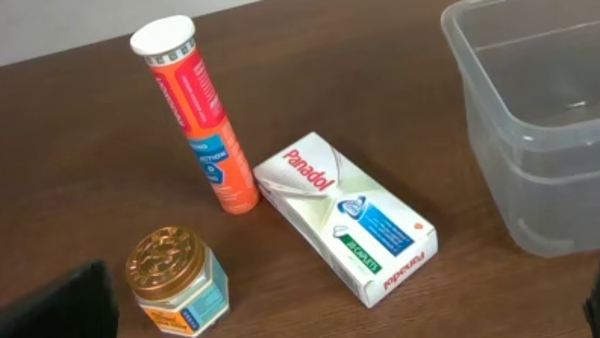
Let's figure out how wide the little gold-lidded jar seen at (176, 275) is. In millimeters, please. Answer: Maybe 57 millimeters.
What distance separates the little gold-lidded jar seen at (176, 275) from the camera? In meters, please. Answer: Depth: 0.243 meters.
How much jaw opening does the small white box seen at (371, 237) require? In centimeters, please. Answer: 5.1 centimeters
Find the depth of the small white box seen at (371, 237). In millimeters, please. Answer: Depth: 267 millimeters.
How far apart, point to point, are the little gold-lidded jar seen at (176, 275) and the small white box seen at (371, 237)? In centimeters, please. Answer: I'd say 10.1 centimeters.
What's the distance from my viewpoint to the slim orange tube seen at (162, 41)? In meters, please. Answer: That's 0.255 meters.
